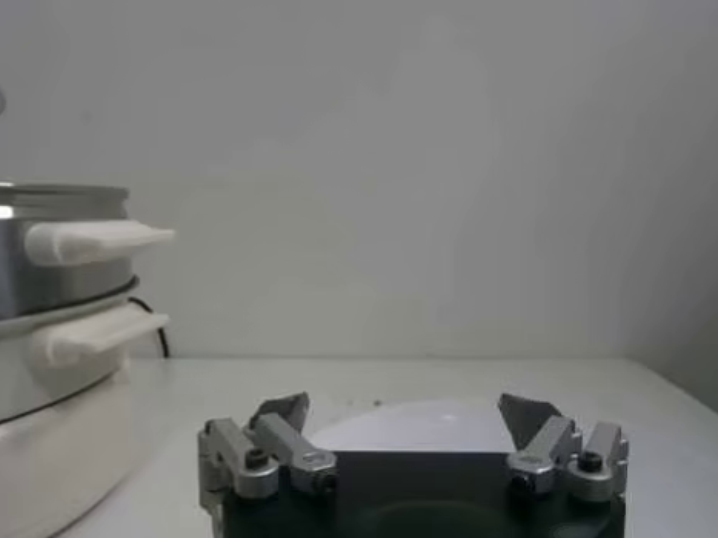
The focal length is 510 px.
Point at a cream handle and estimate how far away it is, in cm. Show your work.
Position in the image: (63, 245)
Opposite edges: (25, 245), (166, 240)
Size in the image = √((166 − 25)² + (245 − 240)²) = 141 px
Real size ≈ 8.5 cm
Distance from the camera = focal length × real size / size in the image = 510 × 8.5 / 141 = 30.7 cm
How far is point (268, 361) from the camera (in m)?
0.673
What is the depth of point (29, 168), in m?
0.665
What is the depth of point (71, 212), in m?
0.310
